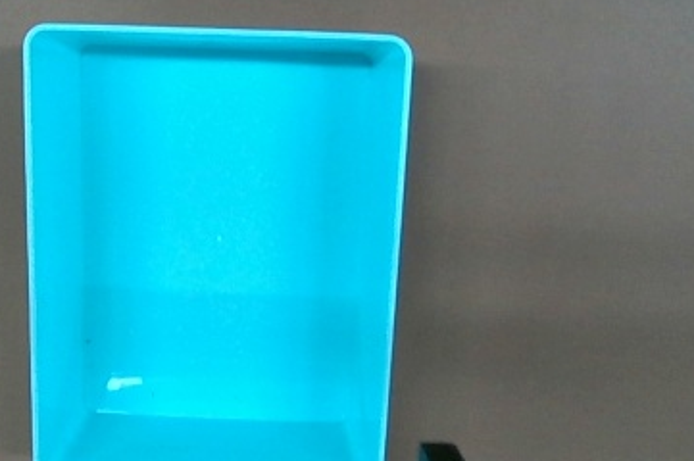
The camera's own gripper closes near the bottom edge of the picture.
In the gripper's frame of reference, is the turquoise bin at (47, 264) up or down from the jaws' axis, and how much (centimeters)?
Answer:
Move the gripper 3.2 cm down.
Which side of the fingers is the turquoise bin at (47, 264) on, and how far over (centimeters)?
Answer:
Roughly 12.7 cm to the left.
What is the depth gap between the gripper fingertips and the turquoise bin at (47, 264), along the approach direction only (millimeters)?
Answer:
I'd say 342 mm.
